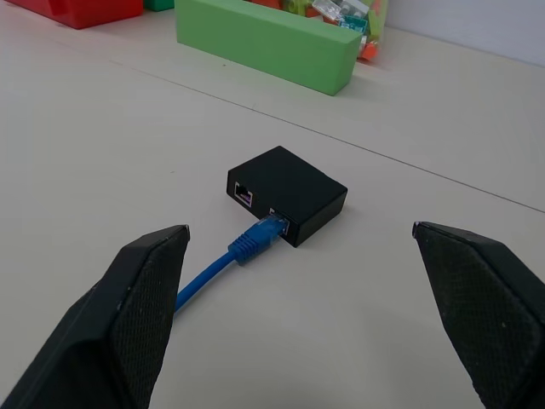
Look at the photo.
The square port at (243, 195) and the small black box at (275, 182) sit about 0.02 m from each other.
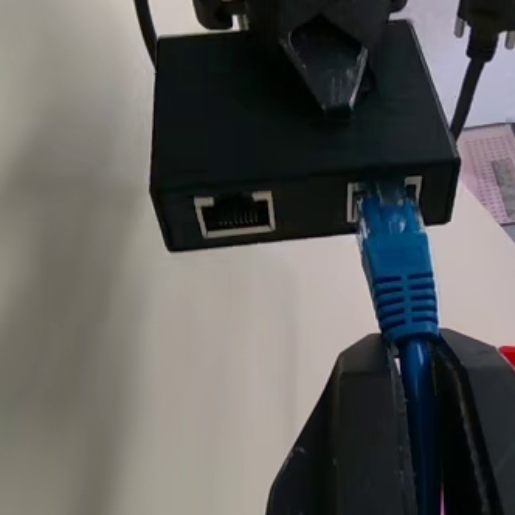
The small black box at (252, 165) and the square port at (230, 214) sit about 0.01 m from each other.
